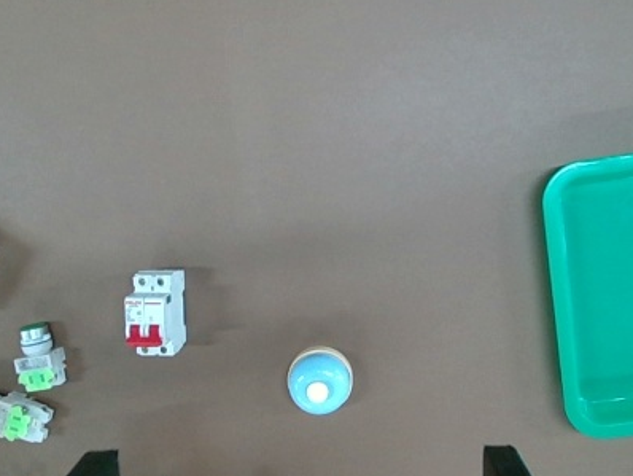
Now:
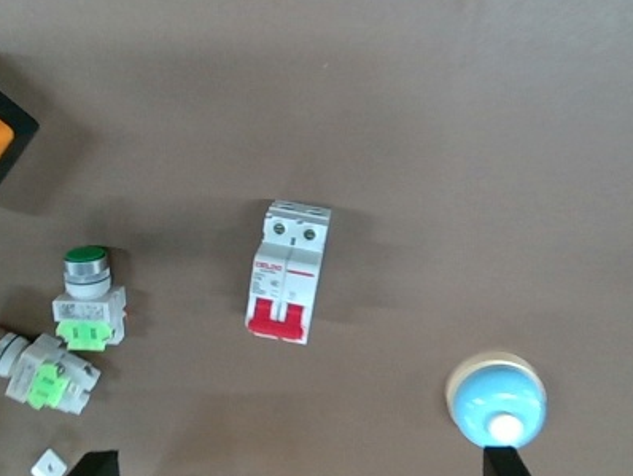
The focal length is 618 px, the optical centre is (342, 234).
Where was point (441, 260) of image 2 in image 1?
[261, 289]
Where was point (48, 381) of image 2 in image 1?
[17, 418]
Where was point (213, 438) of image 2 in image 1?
[138, 449]
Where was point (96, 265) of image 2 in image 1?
[39, 330]
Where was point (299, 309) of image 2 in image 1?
[156, 326]
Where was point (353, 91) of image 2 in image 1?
[182, 193]
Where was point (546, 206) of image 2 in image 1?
[317, 241]
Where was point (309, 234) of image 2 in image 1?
[160, 282]
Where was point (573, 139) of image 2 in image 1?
[321, 196]
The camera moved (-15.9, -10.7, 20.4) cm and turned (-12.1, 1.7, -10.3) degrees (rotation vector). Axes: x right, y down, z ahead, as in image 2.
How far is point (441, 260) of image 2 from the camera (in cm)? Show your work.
Match in image 1: (261, 289)
Lens distortion: small
With the camera's turn undone = (261, 289) rotated by (12.1, -1.7, 10.3) degrees = (245, 141)
Disparity in x = 245 - 441 = -196 px
Pixels from centre = 245 - 342 = -97 px
Depth = (focal length * move right - pixels from centre * move ahead) / disparity = (618 * (-15.9) - (-97) * 20.4) / (-196) = (-9826.2 - (-1978.8)) / (-196) = -7847.4 / (-196) = 40.0 cm
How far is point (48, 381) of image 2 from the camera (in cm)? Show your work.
Match in image 1: (17, 418)
Lens distortion: small
With the camera's turn undone = (17, 418) rotated by (12.1, -1.7, 10.3) degrees = (-13, 224)
Disparity in y = 224 - 381 = -157 px
Pixels from centre = 224 - 234 = -10 px
Depth = (focal length * move down - pixels from centre * move ahead) / disparity = (618 * (-10.7) - (-10) * 20.4) / (-157) = (-6612.6 - (-204)) / (-157) = -6408.6 / (-157) = 40.8 cm
